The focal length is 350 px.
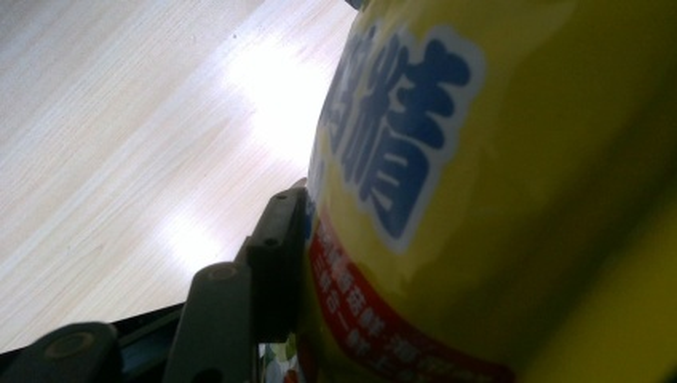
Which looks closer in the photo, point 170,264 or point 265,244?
point 265,244

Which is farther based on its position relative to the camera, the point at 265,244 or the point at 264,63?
the point at 264,63

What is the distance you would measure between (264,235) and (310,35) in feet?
0.724

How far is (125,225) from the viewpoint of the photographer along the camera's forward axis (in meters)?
0.273

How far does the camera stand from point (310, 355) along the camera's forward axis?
0.257 feet

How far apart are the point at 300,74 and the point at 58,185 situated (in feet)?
0.609

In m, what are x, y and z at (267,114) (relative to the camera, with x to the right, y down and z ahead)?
(-0.058, -0.064, 0.288)

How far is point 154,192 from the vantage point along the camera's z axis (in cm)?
26.7

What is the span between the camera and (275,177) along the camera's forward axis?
36.0cm

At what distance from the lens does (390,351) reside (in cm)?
6.2

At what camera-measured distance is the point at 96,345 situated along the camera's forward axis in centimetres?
6.0

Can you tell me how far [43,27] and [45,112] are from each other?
4.8cm

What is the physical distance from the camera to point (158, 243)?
314mm

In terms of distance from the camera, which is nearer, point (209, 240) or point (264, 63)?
point (264, 63)

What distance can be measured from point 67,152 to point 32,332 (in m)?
0.182

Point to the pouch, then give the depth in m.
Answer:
(495, 184), 0.049 m

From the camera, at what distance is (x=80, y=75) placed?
7.01 inches

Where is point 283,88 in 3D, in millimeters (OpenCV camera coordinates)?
(-44, -83, 280)
